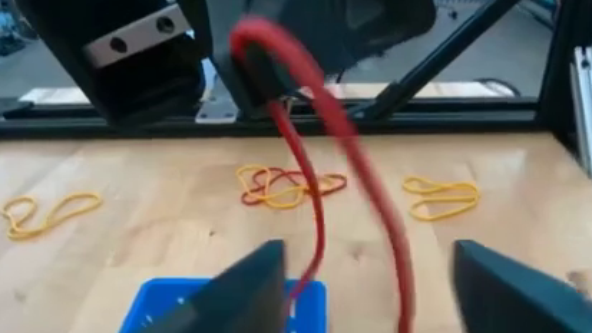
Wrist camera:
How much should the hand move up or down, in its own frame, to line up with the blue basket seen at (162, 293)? Down 10.2 centimeters.
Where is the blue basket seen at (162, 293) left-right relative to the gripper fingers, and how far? Left 11.2 centimeters.
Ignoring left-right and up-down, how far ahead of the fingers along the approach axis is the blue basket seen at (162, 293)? 14.8 centimeters.
